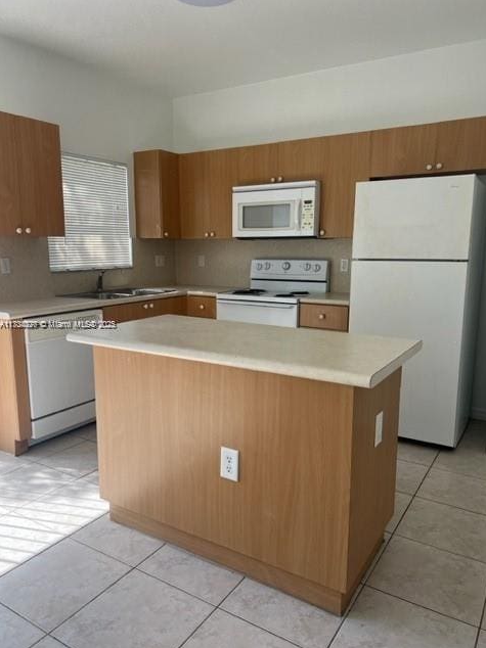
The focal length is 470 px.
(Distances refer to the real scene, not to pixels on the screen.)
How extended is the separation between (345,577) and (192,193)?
11.5ft

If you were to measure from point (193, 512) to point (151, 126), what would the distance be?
3761mm

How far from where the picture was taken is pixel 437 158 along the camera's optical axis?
3.15 meters

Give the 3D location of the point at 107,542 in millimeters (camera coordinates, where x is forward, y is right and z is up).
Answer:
(2088, -598, -968)

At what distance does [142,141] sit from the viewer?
4411 mm

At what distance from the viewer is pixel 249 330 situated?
2.10 meters

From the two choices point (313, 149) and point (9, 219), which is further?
point (313, 149)

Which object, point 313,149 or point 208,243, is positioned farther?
point 208,243

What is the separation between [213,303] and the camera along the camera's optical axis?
401 centimetres

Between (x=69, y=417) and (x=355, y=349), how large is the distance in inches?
89.2

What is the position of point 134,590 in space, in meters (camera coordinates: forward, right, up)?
(1.79, -0.41, -1.01)

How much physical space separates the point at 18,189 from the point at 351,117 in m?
2.59

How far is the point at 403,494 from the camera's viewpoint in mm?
2521

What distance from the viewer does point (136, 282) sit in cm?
449

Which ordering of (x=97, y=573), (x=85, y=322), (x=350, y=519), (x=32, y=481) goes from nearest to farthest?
(x=350, y=519)
(x=97, y=573)
(x=32, y=481)
(x=85, y=322)

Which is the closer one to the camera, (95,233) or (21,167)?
(21,167)

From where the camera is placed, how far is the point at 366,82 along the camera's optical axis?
3.74 m

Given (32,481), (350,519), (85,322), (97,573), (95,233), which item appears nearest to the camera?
(350,519)

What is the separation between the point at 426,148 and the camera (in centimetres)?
318

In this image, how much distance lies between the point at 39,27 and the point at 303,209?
7.08 ft

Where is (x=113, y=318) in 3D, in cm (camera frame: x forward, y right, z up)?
(343, -94, 4)

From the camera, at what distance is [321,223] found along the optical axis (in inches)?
146

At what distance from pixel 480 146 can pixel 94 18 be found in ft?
8.46
